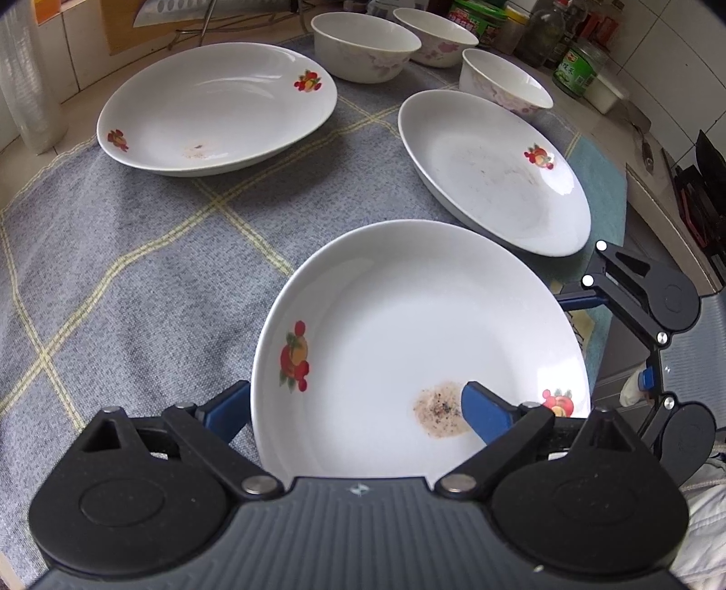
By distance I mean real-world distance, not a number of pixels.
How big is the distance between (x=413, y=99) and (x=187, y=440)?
274mm

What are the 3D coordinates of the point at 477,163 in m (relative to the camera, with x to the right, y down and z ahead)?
(0.101, -0.121, 0.259)

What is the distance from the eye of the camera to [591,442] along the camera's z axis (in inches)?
2.66

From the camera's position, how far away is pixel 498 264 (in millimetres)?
189

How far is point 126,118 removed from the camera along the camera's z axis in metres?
0.186

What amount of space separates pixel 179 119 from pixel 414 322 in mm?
232

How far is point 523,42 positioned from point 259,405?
733 millimetres

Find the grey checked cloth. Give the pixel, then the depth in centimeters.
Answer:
[136,272], 15.8 centimeters

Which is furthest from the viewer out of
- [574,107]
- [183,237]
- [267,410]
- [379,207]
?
[574,107]

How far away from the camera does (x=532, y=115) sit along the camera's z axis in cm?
27.1

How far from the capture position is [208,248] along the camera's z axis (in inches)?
7.08

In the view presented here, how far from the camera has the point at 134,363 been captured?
0.142 metres

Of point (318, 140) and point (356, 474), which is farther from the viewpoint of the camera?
point (318, 140)

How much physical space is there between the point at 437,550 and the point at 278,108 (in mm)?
287

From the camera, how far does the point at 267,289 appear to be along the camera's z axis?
0.177 meters

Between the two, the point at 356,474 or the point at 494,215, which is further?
the point at 494,215

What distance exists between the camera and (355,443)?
0.150m

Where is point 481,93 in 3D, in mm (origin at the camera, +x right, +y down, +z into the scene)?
(121, -210, 273)
